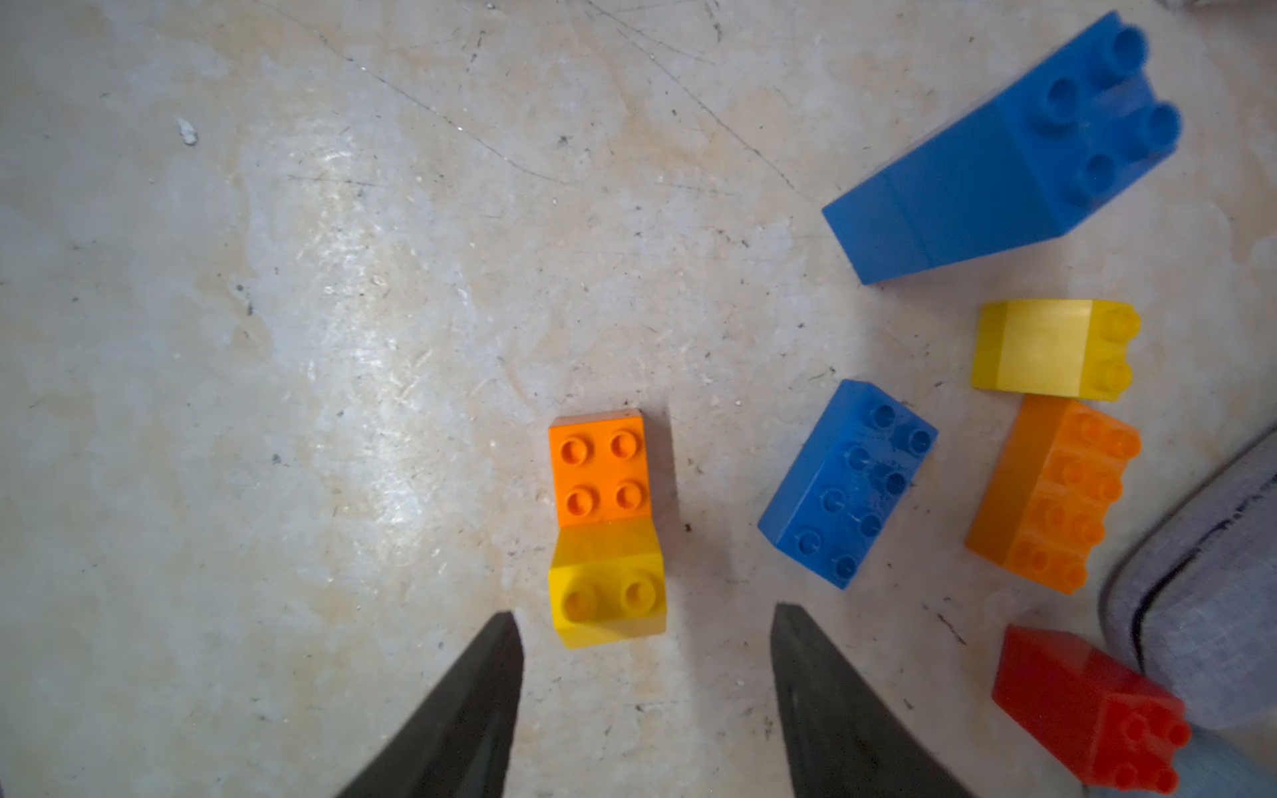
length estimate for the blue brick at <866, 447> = 6.3 cm
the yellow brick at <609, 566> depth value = 12.8 cm
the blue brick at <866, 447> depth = 16.0 cm
